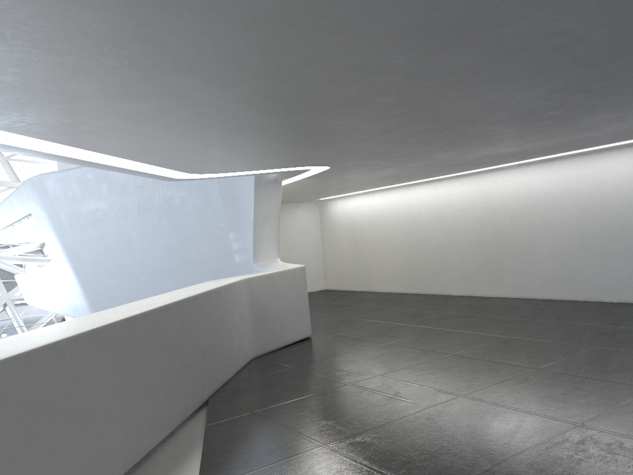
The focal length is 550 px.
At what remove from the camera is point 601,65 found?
19.3 feet

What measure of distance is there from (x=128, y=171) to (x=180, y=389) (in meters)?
3.62

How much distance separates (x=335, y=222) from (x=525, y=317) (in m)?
11.1

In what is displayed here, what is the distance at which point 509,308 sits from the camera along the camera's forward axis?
14.4 meters

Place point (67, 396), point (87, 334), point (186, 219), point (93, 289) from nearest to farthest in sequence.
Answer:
point (67, 396), point (87, 334), point (186, 219), point (93, 289)

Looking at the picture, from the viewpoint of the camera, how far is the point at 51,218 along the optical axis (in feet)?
70.0

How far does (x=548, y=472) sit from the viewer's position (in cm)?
513

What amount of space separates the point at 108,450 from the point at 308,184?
1088 cm

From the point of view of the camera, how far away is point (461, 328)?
40.8ft

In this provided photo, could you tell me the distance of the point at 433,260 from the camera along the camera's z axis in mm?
18676

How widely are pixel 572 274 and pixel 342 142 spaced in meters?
8.96

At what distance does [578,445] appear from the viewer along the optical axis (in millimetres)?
5657

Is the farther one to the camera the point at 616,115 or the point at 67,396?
the point at 616,115

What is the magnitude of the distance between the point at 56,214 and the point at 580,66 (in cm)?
1989

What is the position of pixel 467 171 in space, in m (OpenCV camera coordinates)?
(4.43, -1.94, 16.15)

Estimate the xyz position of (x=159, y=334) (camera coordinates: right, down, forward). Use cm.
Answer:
(-207, 127, 722)

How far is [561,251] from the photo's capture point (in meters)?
14.9

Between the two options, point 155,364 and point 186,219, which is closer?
point 155,364

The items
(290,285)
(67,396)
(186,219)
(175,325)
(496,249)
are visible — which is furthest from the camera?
(186,219)

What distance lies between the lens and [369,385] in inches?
338

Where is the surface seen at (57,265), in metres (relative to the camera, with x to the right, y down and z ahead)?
(-11.69, 1.24, 24.72)

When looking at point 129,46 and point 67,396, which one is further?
point 67,396

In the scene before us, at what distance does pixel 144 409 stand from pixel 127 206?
1360 centimetres
